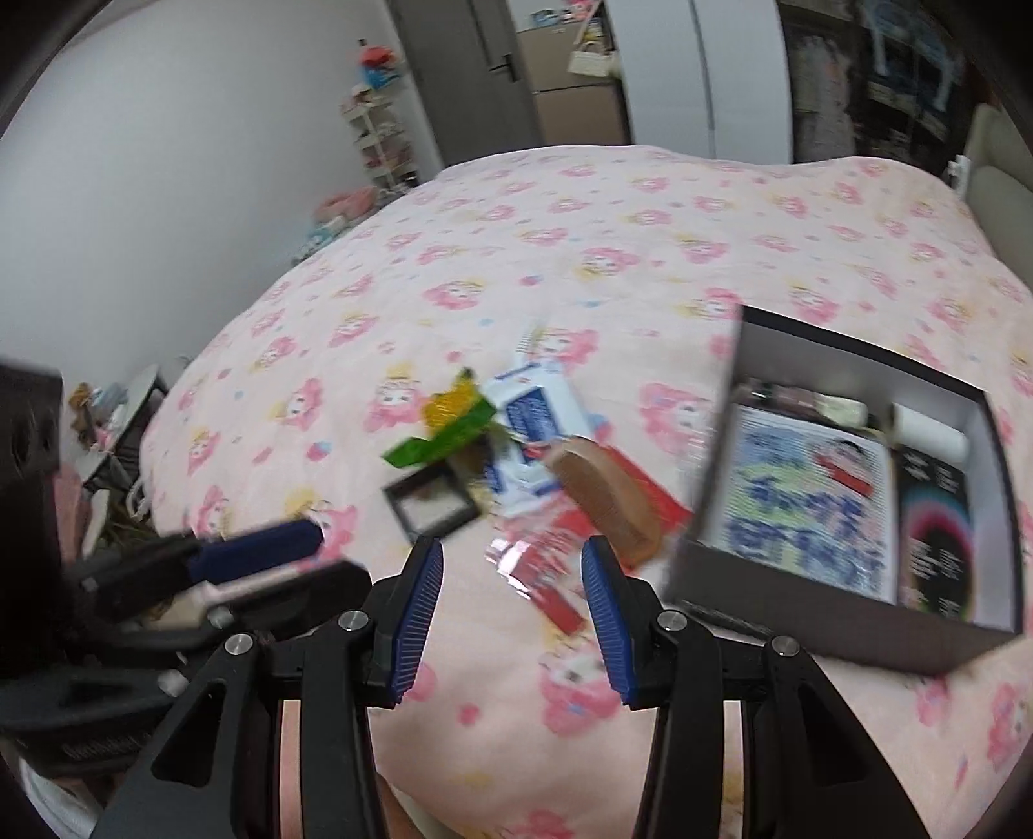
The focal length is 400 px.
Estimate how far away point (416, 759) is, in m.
0.217
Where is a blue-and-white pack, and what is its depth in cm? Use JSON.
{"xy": [539, 413], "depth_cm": 36.8}
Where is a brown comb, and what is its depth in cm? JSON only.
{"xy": [611, 494], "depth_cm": 30.3}
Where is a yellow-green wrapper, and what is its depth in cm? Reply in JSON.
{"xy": [453, 430], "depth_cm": 33.6}
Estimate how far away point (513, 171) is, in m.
0.931
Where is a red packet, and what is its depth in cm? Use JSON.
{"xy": [554, 554], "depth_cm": 29.3}
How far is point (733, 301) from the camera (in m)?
0.431
